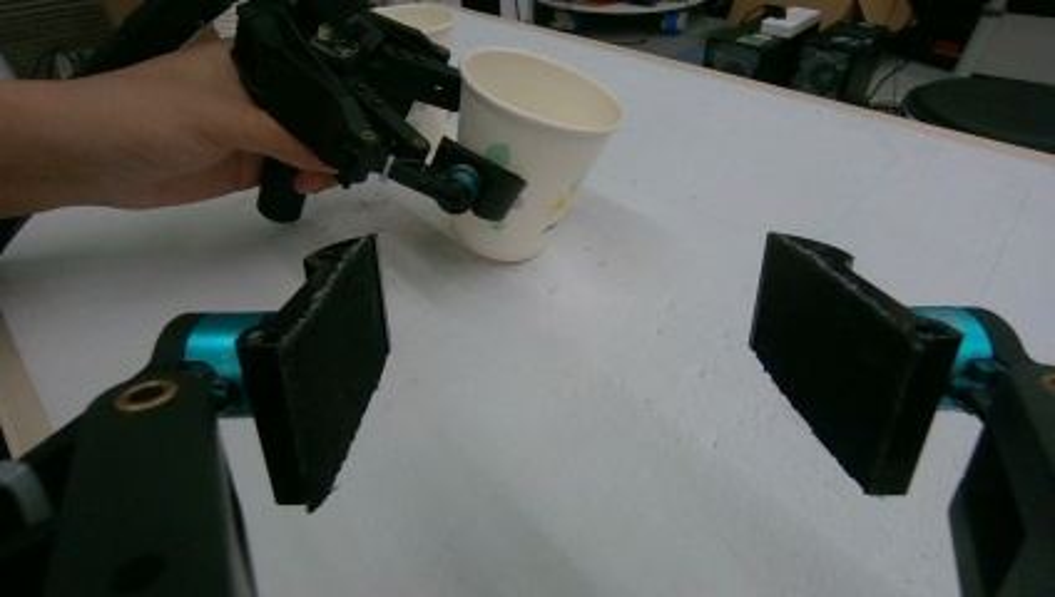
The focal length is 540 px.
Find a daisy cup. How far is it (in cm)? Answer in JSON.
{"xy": [536, 150], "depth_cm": 22.7}
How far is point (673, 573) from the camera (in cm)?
16.1
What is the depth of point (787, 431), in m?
0.197
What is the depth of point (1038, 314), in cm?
24.0
